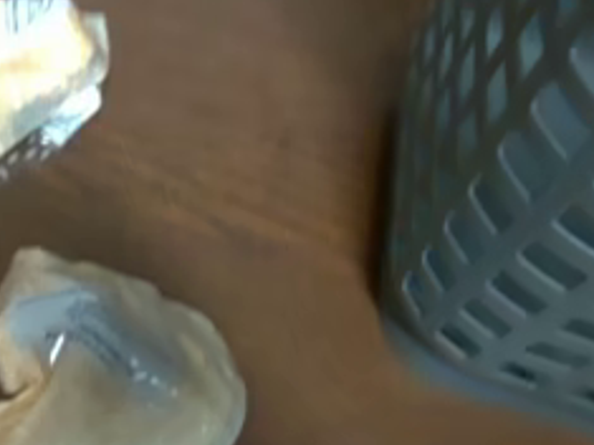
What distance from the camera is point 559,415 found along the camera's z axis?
390mm

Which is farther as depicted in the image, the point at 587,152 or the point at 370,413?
the point at 370,413

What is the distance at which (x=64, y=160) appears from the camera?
39.2 cm

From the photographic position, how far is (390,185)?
1.480ft

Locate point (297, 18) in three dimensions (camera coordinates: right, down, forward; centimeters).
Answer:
(-0.3, -12.2, 50.9)

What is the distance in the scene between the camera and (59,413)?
0.873 ft

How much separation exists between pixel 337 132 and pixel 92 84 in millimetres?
141

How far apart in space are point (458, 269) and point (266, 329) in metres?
0.097

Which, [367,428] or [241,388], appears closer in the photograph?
[241,388]

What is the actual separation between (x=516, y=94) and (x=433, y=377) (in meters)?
0.155

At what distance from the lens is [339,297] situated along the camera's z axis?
40.6 centimetres

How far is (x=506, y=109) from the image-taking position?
11.31 inches

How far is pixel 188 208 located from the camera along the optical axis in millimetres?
403

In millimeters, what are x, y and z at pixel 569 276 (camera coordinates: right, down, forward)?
(87, 18, 293)

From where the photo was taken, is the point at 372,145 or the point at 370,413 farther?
the point at 372,145

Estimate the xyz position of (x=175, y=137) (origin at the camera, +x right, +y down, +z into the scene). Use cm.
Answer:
(-6.4, -4.4, 42.6)

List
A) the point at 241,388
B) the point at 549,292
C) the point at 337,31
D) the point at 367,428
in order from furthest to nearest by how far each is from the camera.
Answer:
the point at 337,31, the point at 367,428, the point at 241,388, the point at 549,292

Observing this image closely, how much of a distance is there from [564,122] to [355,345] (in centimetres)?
16.6

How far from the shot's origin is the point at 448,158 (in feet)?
1.100

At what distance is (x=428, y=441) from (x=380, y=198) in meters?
0.132

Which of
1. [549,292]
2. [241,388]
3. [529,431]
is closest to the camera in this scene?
[549,292]

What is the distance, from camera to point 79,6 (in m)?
0.455

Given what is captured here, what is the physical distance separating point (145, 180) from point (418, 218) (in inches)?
5.25
